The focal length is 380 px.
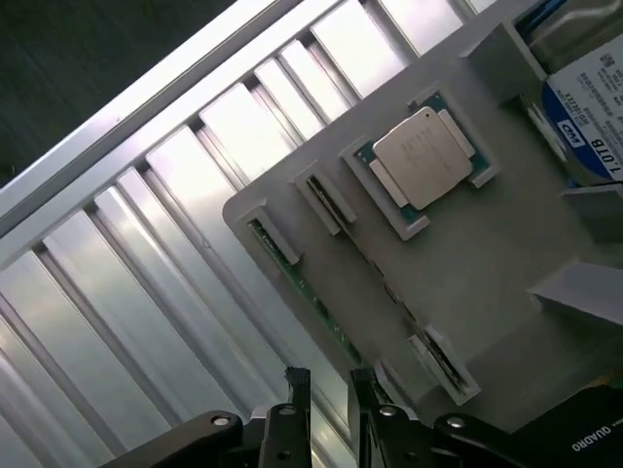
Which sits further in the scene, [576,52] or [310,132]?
[310,132]

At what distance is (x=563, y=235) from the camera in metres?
0.214

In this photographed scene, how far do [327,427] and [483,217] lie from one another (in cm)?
15.3

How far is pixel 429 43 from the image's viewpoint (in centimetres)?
21.4

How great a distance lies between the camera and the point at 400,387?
0.219 metres

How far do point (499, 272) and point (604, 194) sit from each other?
62 millimetres

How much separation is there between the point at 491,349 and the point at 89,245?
9.53 inches

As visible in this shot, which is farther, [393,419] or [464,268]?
[464,268]

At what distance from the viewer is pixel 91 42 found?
1.053 m

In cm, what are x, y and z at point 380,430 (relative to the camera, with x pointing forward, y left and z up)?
(9.7, -1.8, -4.9)

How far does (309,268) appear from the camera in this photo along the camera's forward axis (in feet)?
0.708

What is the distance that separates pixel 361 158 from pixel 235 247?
0.286ft

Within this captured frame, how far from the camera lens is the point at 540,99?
0.187m

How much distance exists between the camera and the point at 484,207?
21.2 centimetres

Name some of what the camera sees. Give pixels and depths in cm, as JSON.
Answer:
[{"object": "graphics card", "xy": [594, 433], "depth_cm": 17.1}, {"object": "silver-lidded processor chip", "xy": [423, 157], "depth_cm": 19.8}, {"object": "ram", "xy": [310, 295], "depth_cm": 20.2}, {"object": "hard drive", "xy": [584, 128], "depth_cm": 17.4}, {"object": "grey holder", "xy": [487, 264], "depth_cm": 21.5}]

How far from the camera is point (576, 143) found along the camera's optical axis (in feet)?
0.606

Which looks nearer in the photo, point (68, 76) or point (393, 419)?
point (393, 419)

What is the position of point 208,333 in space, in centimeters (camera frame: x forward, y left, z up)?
(22.8, 6.1, -5.7)
